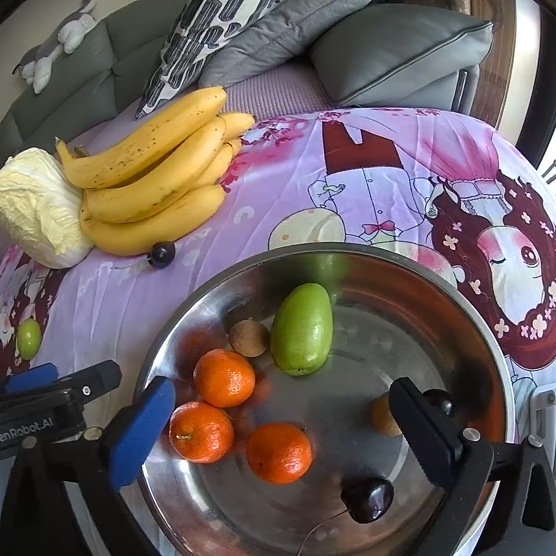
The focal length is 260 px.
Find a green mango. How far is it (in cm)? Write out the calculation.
Position in the image: (301, 331)
Endpoints: (299, 375), (304, 284)
Span in the image = √((304 − 299)² + (375 − 284)²) = 91 px
Real span ≈ 5.3 cm
Depth = focal length × real span ÷ span in the image = 260 × 5.3 ÷ 91 = 15.1 cm
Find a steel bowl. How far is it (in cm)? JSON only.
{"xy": [401, 321], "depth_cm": 15.5}
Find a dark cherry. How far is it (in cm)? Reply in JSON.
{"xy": [368, 498], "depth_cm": 10.4}
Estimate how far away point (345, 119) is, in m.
0.266
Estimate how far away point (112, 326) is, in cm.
20.8
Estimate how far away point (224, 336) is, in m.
0.175
